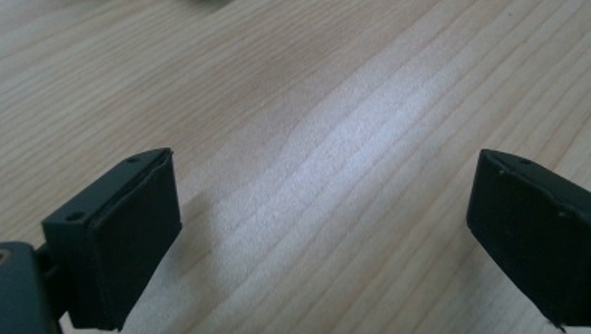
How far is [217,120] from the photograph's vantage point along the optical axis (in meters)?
0.123

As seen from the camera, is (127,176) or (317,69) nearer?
(127,176)

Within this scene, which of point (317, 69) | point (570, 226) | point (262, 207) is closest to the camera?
point (570, 226)

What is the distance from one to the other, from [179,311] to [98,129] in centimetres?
7.0

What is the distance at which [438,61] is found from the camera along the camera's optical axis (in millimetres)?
133

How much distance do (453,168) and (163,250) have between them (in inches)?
3.75

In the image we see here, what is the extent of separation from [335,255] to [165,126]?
0.075m

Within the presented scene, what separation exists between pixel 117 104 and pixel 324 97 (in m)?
0.077

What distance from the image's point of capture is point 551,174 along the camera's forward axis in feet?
0.243

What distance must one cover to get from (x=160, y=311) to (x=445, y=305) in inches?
3.33

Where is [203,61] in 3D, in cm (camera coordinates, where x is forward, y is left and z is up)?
(13.3, 3.6, 4.1)

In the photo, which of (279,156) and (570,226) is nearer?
(570,226)

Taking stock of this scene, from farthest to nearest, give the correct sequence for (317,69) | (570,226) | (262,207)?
(317,69)
(262,207)
(570,226)

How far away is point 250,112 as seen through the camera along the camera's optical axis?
0.124 metres

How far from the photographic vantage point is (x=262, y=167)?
0.380 ft

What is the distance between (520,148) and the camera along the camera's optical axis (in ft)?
0.388

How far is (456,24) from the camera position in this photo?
0.140 metres

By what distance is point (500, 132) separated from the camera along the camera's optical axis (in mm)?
120

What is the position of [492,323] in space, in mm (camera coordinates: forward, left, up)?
(97, -58, -46)

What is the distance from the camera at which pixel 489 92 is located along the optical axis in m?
0.127

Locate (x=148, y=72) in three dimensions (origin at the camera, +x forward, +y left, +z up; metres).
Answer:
(0.131, 0.057, 0.036)

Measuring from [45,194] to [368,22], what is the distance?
0.136 metres

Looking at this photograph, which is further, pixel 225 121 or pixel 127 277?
pixel 225 121
